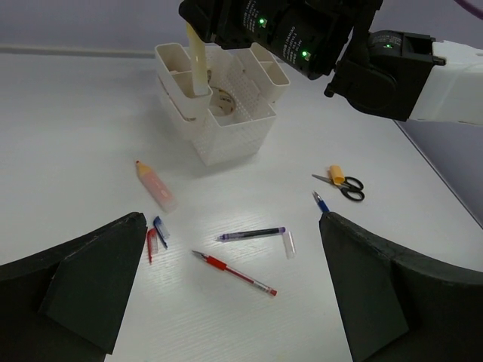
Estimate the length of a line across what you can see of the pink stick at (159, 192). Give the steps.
True size ≈ 10.2 cm
Edges: (136, 161), (173, 210)
Apparent size = √((173 - 136)² + (210 - 161)²) = 61 px
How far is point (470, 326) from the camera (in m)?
0.055
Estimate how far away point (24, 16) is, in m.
0.533
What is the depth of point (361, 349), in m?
0.101
